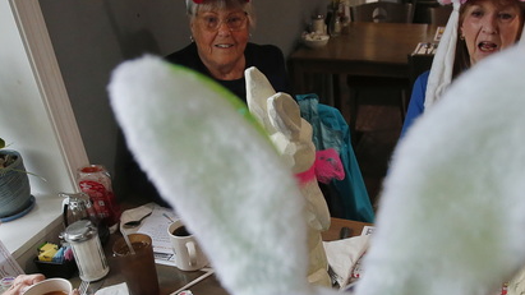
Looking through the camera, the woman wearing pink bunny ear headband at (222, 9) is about 1394mm away.
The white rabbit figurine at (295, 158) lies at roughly 823mm from the camera.
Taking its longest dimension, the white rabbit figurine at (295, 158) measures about 310mm.
